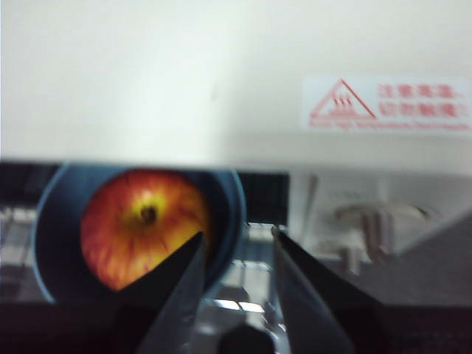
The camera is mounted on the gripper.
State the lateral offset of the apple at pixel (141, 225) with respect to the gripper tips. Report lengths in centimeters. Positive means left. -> 5.2
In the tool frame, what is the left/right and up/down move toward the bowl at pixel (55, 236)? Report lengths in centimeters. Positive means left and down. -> [10.8, 3.0]
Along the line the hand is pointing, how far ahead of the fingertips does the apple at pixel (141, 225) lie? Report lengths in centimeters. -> 3.6
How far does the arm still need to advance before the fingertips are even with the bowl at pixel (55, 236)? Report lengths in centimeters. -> 5.3
